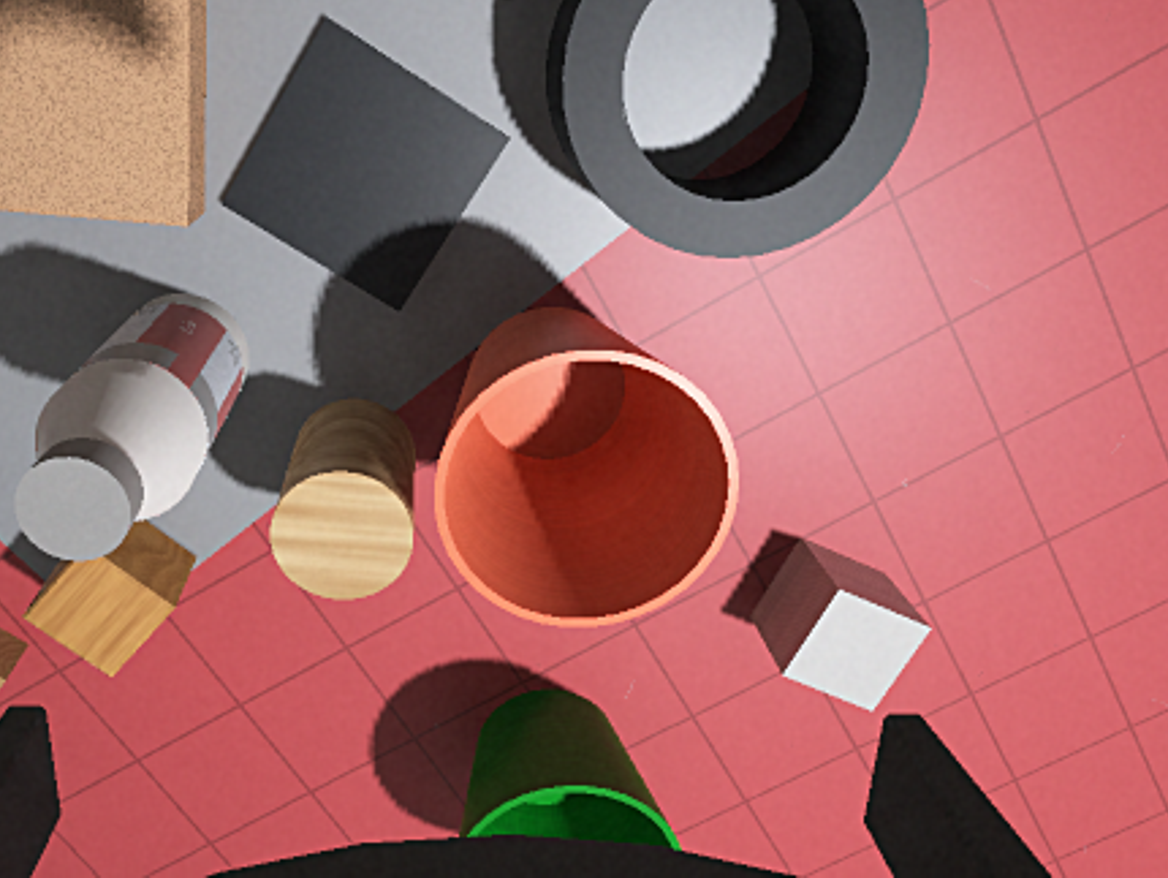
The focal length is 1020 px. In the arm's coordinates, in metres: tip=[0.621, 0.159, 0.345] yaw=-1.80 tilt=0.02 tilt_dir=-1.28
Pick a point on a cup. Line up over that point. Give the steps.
Cup: at (582, 474)
Going straight down, the gripper lands at: (436, 239)
Offset right in the picture ~ 0.057 m
Offset up in the picture ~ -0.087 m
Picture right, in the arm's axes = (cos(yaw), sin(yaw)) = (cos(-1.80), sin(-1.80)) = (-0.227, -0.974)
Picture up, in the arm's axes = (-sin(yaw), cos(yaw)) = (0.974, -0.227)
Move = offset right * picture right + offset up * picture up = 0.057 * (-0.227, -0.974) + (-0.087) * (0.974, -0.227) = (-0.098, -0.036) m
New position = tip + move = (0.621, 0.159) + (-0.098, -0.036) = (0.523, 0.123) m
Length of the move = sqrt((-0.098)**2 + (-0.036)**2) = 0.104 m
Lined up before moving (within 0.02 m)? 0.104 >= 0.02, so no
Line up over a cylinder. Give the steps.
Cylinder: at (346, 501)
Going straight down, the gripper lands at: (436, 239)
Offset right in the picture ~ -0.030 m
Offset up in the picture ~ -0.075 m
Picture right, in the arm's axes = (cos(yaw), sin(yaw)) = (cos(-1.80), sin(-1.80)) = (-0.227, -0.974)
Picture up, in the arm's axes = (-sin(yaw), cos(yaw)) = (0.974, -0.227)
Move = offset right * picture right + offset up * picture up = -0.030 * (-0.227, -0.974) + (-0.075) * (0.974, -0.227) = (-0.066, 0.046) m
New position = tip + move = (0.621, 0.159) + (-0.066, 0.046) = (0.555, 0.205) m
Length of the move = sqrt((-0.066)**2 + 0.046**2) = 0.080 m
Lined up before moving (within 0.02 m)? 0.080 >= 0.02, so no
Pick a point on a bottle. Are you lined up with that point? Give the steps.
Bottle: at (131, 425)
Going straight down, the gripper lands at: (436, 239)
Offset right in the picture ~ -0.086 m
Offset up in the picture ~ -0.033 m
Picture right, in the arm's axes = (cos(yaw), sin(yaw)) = (cos(-1.80), sin(-1.80)) = (-0.227, -0.974)
Picture up, in the arm's axes = (-sin(yaw), cos(yaw)) = (0.974, -0.227)
Move = offset right * picture right + offset up * picture up = -0.086 * (-0.227, -0.974) + (-0.033) * (0.974, -0.227) = (-0.013, 0.091) m
New position = tip + move = (0.621, 0.159) + (-0.013, 0.091) = (0.608, 0.250) m
Length of the move = sqrt((-0.013)**2 + 0.091**2) = 0.092 m
Lined up (within 0.02 m)? 0.092 >= 0.02, so no
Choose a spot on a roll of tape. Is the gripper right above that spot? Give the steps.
Roll of tape: at (840, 101)
Going straight down, the gripper lands at: (436, 239)
Offset right in the picture ~ 0.132 m
Offset up in the picture ~ 0.052 m
Picture right, in the arm's axes = (cos(yaw), sin(yaw)) = (cos(-1.80), sin(-1.80)) = (-0.227, -0.974)
Picture up, in the arm's axes = (-sin(yaw), cos(yaw)) = (0.974, -0.227)
Move = offset right * picture right + offset up * picture up = 0.132 * (-0.227, -0.974) + 0.052 * (0.974, -0.227) = (0.021, -0.140) m
New position = tip + move = (0.621, 0.159) + (0.021, -0.140) = (0.642, 0.019) m
Length of the move = sqrt(0.021**2 + (-0.140)**2) = 0.142 m
Lined up (within 0.02 m)? 0.142 >= 0.02, so no
